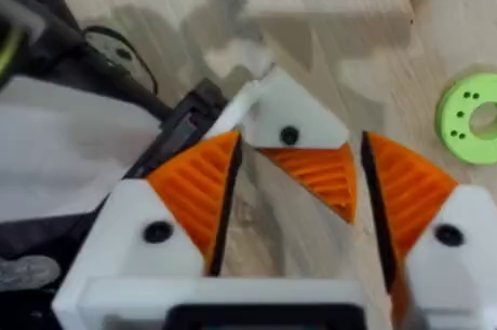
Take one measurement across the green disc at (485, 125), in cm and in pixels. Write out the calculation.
Real size ≈ 8.8 cm
Edge pixels: (485, 73), (485, 164)
Size in the image = 164 − 73 = 91 px
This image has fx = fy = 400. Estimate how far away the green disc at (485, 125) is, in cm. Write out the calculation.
Depth = focal length × real size / size in the image = 400 × 8.8 / 91 = 38.7 cm
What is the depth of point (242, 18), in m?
0.366
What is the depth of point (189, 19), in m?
0.365
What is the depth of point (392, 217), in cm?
13.5
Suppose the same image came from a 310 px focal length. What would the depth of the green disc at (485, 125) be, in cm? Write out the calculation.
Depth = focal length × real size / size in the image = 310 × 8.8 / 91 = 30.0 cm
